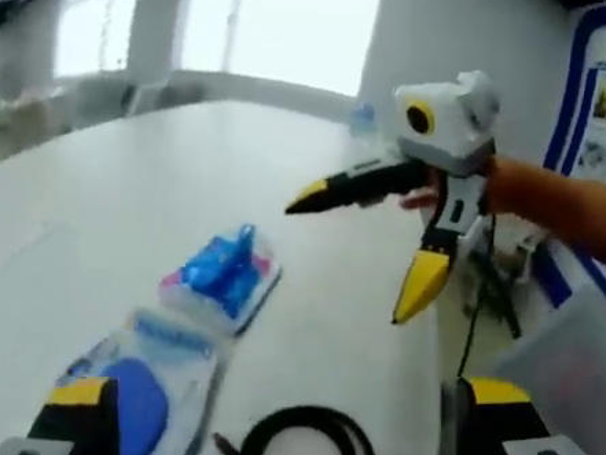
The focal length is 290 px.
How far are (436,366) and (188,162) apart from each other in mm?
639

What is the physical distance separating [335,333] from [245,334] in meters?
0.10

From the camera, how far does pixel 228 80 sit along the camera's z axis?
2.25 meters

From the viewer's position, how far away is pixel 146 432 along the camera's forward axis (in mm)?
149

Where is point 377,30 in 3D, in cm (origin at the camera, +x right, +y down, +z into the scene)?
(56.3, -147.0, 176.0)

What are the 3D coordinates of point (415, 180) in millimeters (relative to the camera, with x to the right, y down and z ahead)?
(101, -43, 246)

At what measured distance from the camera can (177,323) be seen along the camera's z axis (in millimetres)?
234

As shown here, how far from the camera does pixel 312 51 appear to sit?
1.99m

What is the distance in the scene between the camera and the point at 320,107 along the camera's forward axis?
7.095 ft

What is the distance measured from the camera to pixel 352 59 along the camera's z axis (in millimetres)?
1937

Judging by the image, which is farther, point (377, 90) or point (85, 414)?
point (377, 90)

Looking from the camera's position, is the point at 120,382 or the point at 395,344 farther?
the point at 395,344

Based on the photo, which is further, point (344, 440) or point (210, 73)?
point (210, 73)

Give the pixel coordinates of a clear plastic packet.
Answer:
(150,397)

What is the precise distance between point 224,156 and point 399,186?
0.58 metres

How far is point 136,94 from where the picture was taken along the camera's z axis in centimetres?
105.1

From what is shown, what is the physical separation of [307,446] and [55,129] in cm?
313.5

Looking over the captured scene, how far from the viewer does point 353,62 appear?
6.370 ft
